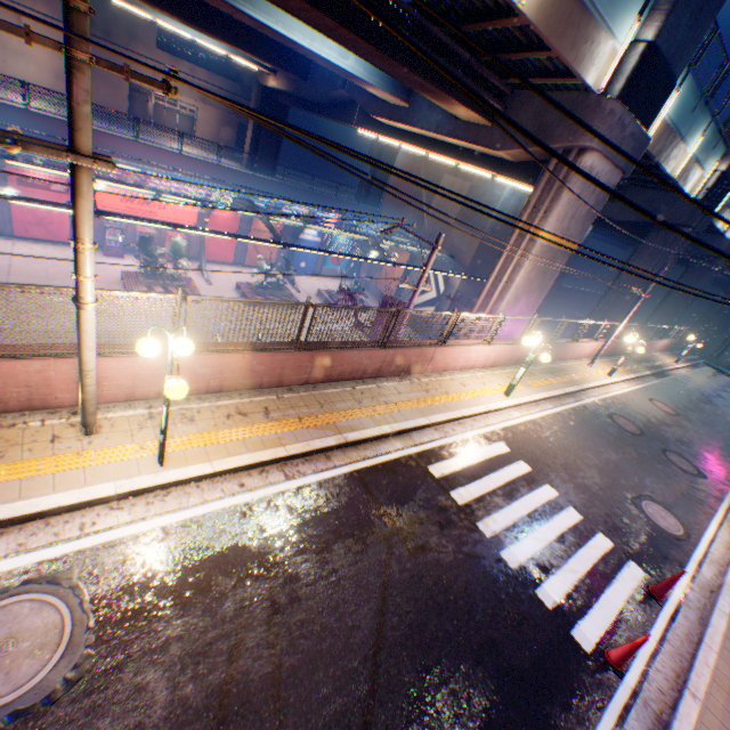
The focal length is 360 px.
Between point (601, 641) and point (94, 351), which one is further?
point (601, 641)

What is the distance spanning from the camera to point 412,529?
6.79m

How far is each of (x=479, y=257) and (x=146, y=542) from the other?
27.9 meters

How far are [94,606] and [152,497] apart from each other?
5.02 feet

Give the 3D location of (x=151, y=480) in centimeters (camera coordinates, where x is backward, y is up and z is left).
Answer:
(-562, -178, 329)

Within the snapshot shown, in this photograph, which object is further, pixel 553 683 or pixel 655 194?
pixel 655 194

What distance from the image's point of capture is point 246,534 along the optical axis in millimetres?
5648

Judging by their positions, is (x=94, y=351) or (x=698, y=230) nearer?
(x=94, y=351)

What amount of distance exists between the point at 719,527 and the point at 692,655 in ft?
19.9

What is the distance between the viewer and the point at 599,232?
37.3 metres

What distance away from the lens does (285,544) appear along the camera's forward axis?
5723mm

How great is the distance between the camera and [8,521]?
4.61 meters

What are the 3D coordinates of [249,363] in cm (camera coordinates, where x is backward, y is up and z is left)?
(-771, 4, 244)

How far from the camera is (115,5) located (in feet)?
106

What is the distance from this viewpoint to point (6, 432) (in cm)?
548

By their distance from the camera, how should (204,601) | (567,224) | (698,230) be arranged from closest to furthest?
(204,601), (567,224), (698,230)

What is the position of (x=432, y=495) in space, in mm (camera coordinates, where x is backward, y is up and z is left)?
(-7703, -2756, -1432)

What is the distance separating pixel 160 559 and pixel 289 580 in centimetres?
178

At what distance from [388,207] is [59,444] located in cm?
3337

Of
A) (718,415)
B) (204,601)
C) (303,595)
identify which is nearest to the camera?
(204,601)

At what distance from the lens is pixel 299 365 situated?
855cm

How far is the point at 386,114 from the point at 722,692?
23310 mm

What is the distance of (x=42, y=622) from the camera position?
4.04 meters
